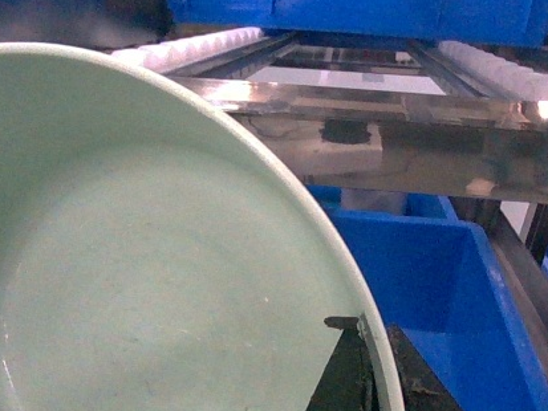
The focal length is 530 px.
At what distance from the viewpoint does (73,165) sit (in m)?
0.114

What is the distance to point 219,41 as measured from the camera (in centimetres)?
53.5

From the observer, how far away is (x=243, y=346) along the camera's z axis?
0.386 feet

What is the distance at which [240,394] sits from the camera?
118 millimetres

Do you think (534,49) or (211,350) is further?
(534,49)

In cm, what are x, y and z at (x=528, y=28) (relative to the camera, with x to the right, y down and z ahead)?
(30.1, -21.0, 60.5)

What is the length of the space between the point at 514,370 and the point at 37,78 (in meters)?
0.454

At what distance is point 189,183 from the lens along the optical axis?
11.0cm

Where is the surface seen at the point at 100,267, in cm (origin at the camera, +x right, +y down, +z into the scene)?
(-3.9, 1.4, 12.3)

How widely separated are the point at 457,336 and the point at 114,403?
604 millimetres

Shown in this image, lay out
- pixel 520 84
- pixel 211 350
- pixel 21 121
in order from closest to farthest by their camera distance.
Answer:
1. pixel 21 121
2. pixel 211 350
3. pixel 520 84

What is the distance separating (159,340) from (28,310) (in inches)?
1.26

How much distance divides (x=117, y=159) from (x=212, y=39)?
442mm

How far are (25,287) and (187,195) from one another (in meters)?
0.048

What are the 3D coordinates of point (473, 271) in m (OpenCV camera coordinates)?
(0.238, 0.079, 0.615)

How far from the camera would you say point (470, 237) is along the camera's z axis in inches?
25.73

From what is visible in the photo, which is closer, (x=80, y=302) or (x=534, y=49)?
(x=80, y=302)

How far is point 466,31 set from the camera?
0.619 m

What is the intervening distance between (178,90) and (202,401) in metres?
0.078

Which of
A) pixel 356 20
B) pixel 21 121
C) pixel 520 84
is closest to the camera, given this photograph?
pixel 21 121

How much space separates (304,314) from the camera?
105 millimetres

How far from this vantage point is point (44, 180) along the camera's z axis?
0.383 feet
